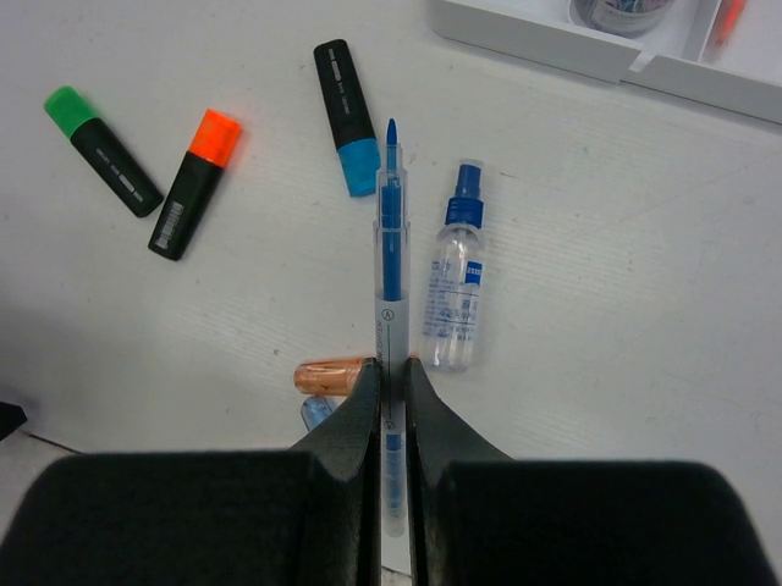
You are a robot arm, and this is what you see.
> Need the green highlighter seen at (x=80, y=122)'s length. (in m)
Around 0.106m, longest side.
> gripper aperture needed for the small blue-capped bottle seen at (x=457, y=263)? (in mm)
Around 31mm across.
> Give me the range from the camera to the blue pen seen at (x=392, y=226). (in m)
The camera is 0.123m from the blue pen seen at (x=392, y=226).
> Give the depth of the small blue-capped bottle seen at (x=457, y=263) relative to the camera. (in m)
It's about 0.290m away.
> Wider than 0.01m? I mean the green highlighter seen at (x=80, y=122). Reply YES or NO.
YES
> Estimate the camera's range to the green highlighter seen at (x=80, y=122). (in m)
Approximately 0.328m.
